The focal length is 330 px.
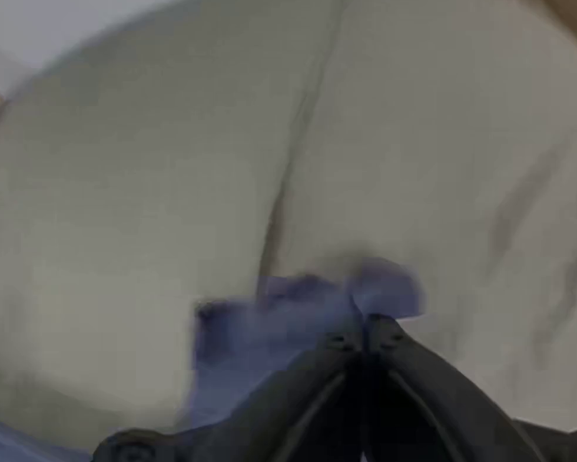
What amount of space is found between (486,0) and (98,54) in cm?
83.2

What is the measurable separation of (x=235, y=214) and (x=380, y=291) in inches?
5.35

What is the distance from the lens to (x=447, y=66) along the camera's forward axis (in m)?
0.289

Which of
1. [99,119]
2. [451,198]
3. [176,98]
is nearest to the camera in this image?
[451,198]

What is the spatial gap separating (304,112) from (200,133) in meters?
0.118

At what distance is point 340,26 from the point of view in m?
0.384

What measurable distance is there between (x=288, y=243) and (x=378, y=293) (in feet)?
0.255

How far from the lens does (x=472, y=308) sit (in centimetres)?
18.4

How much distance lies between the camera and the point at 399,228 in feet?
0.742

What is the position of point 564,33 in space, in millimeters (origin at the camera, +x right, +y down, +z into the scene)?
(342, -246, 267)

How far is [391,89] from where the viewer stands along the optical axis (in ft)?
0.966

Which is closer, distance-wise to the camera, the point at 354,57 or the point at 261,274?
the point at 261,274

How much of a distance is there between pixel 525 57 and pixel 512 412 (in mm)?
348

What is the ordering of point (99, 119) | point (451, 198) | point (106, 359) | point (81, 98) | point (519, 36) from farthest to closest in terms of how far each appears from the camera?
1. point (81, 98)
2. point (99, 119)
3. point (519, 36)
4. point (106, 359)
5. point (451, 198)

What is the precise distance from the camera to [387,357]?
0.084 metres

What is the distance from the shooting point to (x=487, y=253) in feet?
0.642

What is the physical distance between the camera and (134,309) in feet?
0.877

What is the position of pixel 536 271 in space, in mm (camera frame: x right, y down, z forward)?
(159, 33, 177)

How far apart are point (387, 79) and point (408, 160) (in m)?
0.112

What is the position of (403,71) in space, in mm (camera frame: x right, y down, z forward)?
(115, -166, 304)

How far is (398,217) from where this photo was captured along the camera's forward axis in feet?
0.755

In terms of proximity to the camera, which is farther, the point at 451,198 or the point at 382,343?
the point at 451,198

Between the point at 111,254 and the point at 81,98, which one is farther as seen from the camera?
the point at 81,98
